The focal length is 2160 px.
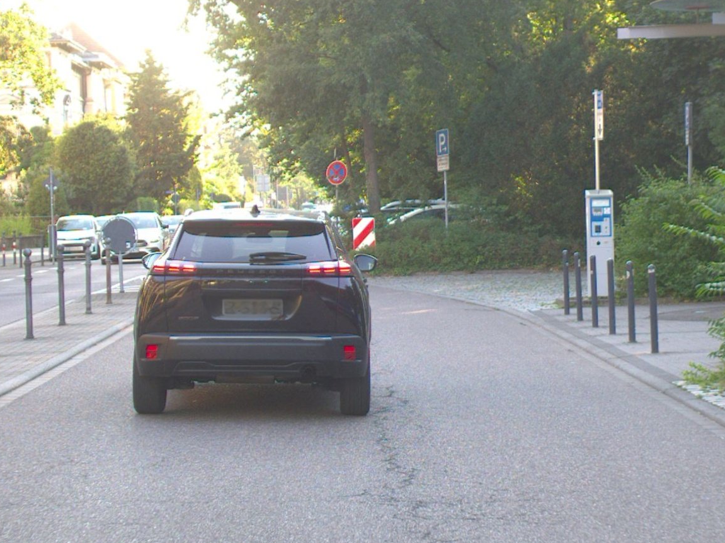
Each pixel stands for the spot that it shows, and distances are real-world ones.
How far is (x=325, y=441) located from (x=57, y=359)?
24.1 ft

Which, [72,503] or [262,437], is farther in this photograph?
[262,437]

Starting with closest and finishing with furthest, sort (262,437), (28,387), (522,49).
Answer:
(262,437) < (28,387) < (522,49)

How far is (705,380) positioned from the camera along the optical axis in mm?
18791

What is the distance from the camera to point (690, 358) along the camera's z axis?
21671 millimetres

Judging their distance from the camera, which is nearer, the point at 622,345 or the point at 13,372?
the point at 13,372

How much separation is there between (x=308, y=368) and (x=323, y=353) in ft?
0.49

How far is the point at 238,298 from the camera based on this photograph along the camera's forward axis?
15021mm

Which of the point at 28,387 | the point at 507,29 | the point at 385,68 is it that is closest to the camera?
the point at 28,387

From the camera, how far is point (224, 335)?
15.1 m

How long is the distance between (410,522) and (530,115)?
131ft

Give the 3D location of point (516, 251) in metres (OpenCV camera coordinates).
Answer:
(3.54, -0.46, 49.74)

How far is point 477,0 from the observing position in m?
56.6

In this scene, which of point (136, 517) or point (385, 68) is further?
point (385, 68)

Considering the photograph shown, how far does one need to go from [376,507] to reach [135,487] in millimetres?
1472

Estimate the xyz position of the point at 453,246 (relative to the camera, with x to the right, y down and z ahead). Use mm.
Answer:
(2110, -566, 49684)

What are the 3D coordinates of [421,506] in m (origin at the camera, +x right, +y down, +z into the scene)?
(0.31, 1.22, 11.21)

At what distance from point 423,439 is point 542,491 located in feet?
9.19

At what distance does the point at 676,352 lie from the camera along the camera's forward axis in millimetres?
22566

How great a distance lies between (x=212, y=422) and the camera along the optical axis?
15.5m

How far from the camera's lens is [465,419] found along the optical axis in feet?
52.0

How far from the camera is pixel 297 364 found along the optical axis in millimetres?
15075

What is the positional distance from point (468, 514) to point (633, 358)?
1155 cm
